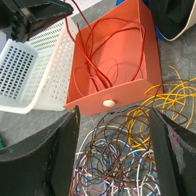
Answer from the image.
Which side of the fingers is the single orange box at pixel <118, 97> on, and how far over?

Right 5 mm.

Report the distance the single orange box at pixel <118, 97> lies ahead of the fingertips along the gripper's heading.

About 127 mm.

